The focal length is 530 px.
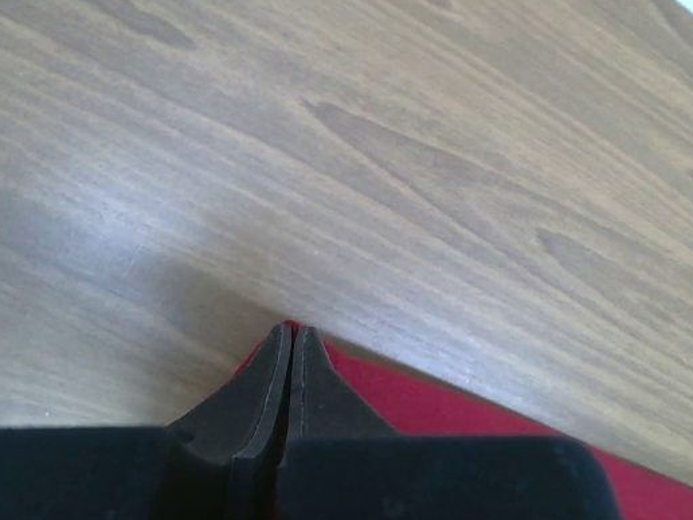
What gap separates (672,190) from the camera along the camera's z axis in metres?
0.27

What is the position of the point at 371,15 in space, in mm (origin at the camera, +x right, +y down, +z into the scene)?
(11, -106, 230)

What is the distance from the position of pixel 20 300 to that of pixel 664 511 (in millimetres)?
322

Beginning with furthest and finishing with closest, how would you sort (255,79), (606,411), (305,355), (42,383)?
1. (606,411)
2. (255,79)
3. (42,383)
4. (305,355)

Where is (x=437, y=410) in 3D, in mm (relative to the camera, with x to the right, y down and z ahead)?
(41, 68, 237)

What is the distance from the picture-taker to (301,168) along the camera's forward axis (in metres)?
0.22

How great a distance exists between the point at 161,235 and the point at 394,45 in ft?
0.42

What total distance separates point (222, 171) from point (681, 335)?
0.24 meters

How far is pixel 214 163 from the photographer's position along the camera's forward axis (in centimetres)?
21.2

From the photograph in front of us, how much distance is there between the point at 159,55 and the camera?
0.21 metres

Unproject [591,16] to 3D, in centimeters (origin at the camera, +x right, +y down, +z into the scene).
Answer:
(11.7, -11.6, 25.9)

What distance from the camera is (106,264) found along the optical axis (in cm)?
20.1

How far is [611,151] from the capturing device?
262 mm

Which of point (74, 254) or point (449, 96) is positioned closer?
point (74, 254)

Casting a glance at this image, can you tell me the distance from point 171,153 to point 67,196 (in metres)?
0.04

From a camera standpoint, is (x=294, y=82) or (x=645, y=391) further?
(x=645, y=391)

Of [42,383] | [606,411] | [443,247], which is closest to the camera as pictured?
[42,383]

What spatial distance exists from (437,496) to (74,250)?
7.90 inches

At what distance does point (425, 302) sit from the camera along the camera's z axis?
0.24 m

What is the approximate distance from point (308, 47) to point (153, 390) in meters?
0.15

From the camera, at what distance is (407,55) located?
0.23 meters

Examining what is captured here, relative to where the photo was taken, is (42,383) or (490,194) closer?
(42,383)

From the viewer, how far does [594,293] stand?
259 mm
